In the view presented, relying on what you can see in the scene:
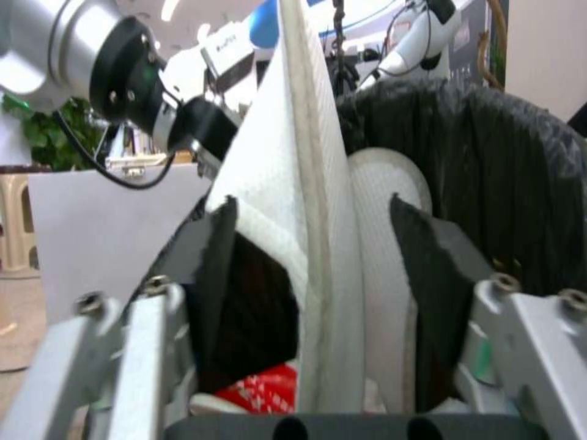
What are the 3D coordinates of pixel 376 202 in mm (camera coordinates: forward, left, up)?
(237, -65, 11)

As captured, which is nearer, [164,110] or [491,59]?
[164,110]

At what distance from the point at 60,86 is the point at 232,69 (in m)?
0.136

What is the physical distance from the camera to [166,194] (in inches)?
22.31

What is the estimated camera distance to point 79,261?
0.564m

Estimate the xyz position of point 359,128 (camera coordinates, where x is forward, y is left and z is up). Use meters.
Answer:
(0.250, -0.054, 0.058)

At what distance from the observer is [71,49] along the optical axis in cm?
21.9

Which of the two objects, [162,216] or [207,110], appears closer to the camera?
[207,110]

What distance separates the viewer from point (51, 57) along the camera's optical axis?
219 mm

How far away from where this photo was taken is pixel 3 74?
0.217 meters

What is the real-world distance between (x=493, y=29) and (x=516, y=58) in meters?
0.828

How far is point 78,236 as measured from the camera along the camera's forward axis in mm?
564

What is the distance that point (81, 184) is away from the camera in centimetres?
56.2

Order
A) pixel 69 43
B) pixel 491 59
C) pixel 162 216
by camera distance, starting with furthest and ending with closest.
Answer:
pixel 491 59
pixel 162 216
pixel 69 43

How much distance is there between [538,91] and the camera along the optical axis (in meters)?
1.493

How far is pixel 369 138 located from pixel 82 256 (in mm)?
572
